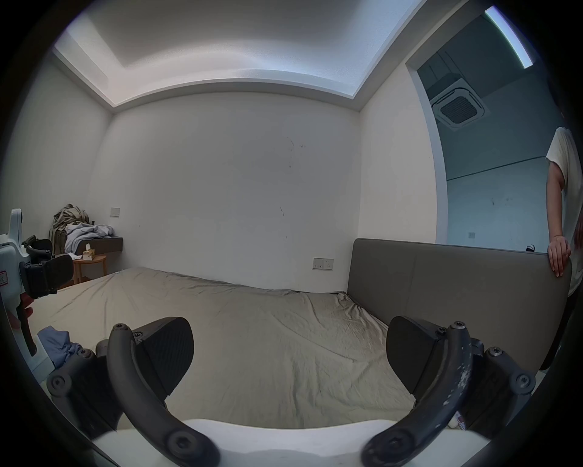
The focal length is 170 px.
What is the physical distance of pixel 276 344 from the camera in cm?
65.2

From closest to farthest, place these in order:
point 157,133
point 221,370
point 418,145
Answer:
point 221,370 < point 418,145 < point 157,133

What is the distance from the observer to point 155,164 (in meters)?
1.242

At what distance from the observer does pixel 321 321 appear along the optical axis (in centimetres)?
90.8

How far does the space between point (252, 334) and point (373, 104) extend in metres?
2.000

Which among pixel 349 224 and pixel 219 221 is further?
pixel 349 224

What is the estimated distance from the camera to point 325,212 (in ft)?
4.730

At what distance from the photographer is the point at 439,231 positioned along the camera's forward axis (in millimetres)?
644

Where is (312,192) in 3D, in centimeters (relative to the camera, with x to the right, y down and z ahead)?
(17.4, -34.9, 142.7)

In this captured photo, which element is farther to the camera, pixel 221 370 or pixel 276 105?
pixel 276 105

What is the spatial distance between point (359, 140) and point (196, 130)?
1.606 m

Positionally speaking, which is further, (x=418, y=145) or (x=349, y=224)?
(x=349, y=224)

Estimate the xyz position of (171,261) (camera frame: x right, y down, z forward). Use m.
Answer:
(-1.075, 0.239, 1.281)

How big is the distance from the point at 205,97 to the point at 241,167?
3.271 ft

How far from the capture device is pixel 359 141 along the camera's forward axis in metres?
1.479

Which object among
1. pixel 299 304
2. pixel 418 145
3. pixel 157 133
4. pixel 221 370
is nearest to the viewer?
pixel 221 370

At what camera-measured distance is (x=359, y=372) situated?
47.6 cm

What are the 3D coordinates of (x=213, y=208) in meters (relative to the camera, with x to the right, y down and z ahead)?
(-0.648, -0.216, 1.330)

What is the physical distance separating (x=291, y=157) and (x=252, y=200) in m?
0.503

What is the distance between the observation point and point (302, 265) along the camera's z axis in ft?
4.668

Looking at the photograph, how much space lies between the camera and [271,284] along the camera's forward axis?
1.393 m

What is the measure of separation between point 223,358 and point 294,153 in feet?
4.942

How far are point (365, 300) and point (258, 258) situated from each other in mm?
888
